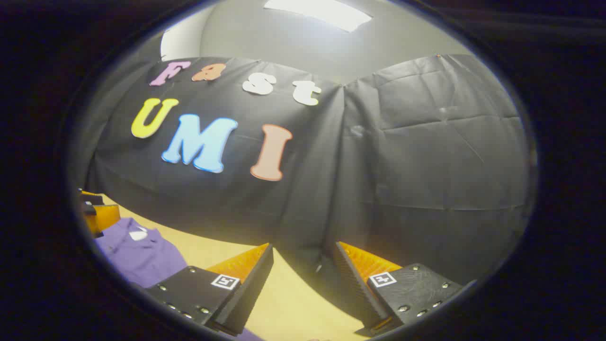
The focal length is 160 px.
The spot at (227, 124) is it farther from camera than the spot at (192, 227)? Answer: Yes
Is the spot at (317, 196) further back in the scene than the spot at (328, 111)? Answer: No
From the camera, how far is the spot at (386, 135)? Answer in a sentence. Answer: In this image, the depth of the spot at (386, 135) is roughly 0.62 m.
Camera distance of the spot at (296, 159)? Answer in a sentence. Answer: Along the camera's viewing axis, the spot at (296, 159) is 0.80 m out.
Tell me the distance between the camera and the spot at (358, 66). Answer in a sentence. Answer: Seen from the camera, the spot at (358, 66) lies at a depth of 0.95 m.
